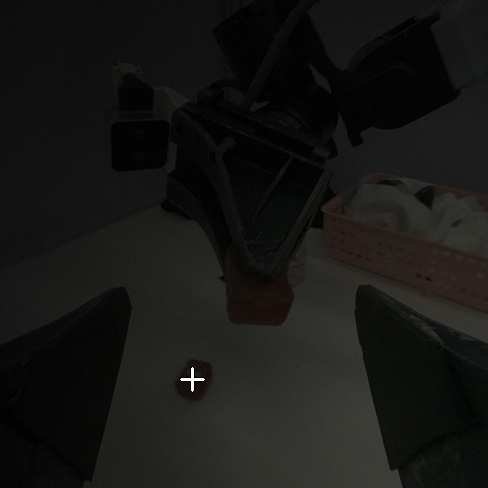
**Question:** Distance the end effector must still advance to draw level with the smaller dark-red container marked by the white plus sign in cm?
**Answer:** 7.1 centimeters.

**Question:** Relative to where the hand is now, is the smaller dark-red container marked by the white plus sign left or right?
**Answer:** Left.

